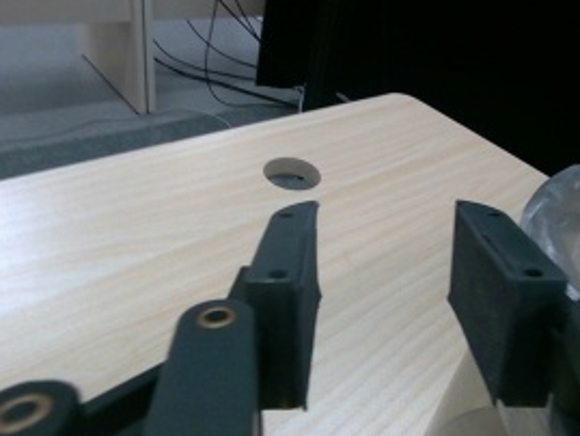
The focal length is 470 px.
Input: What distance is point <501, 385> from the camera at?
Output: 0.075 m
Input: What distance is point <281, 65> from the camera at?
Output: 1.574 m
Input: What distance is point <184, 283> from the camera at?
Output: 0.298 m
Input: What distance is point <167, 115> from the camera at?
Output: 1.692 m
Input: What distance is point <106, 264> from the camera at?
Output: 0.303 m
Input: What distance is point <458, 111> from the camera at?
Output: 1.207 m
